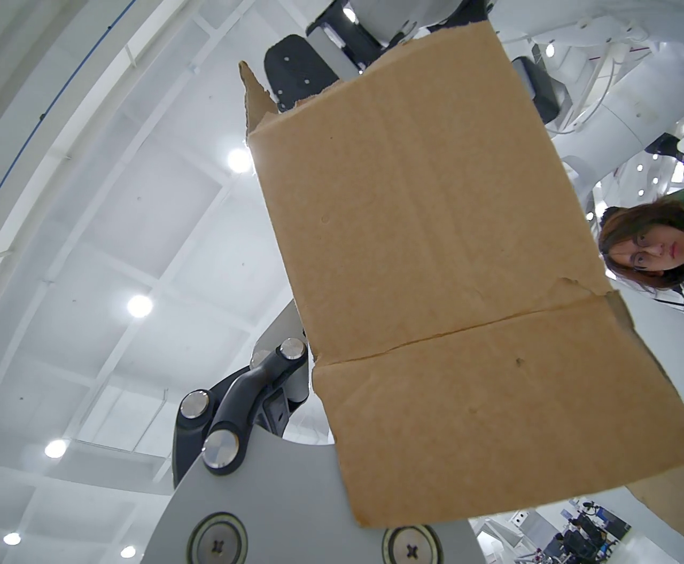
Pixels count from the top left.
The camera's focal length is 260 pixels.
What's the distance from my viewpoint to the spot at 369,268?
(A) 0.05 m
(B) 0.02 m
(C) 0.11 m
(C) 0.11 m
Can you tell how far the spot at 108,99 is from the camera?
(A) 15.07 m
(B) 9.23 m
(C) 3.46 m
(D) 5.65 m
(C) 3.46 m
depth check: the spot at 76,54 vs the spot at 135,133, which is farther
(A) the spot at 76,54
(B) the spot at 135,133
(B) the spot at 135,133
ok so the spot at 70,159 and the spot at 386,260, which one is further away from the camera in this shot
(A) the spot at 386,260
(B) the spot at 70,159
(B) the spot at 70,159
Q: distance between the spot at 369,268 and the spot at 108,99?
(A) 5.17 m
(B) 9.96 m
(A) 5.17 m
Distance of the spot at 68,104 from the lens?
(A) 5.31 m
(B) 3.07 m
(C) 1.77 m
(D) 9.18 m
(B) 3.07 m
